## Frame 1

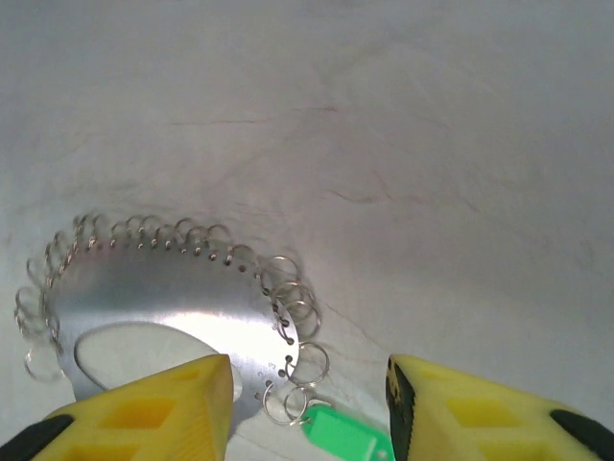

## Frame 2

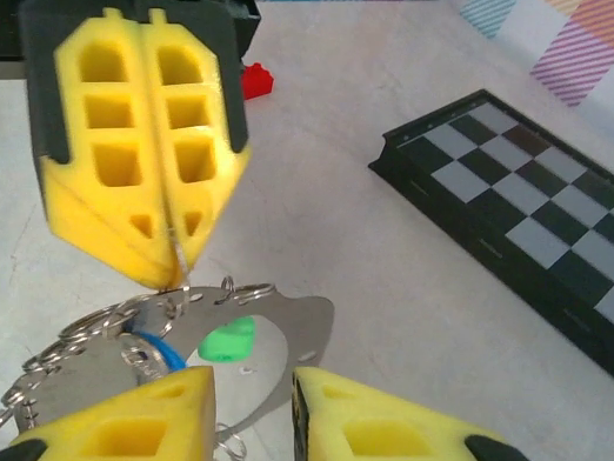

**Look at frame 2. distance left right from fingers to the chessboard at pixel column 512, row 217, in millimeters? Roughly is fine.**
right by 223mm

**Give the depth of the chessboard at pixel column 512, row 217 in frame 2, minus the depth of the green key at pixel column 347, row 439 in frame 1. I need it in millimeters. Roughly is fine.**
204mm

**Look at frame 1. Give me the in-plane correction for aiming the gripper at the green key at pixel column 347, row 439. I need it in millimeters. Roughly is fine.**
right by 21mm; down by 104mm

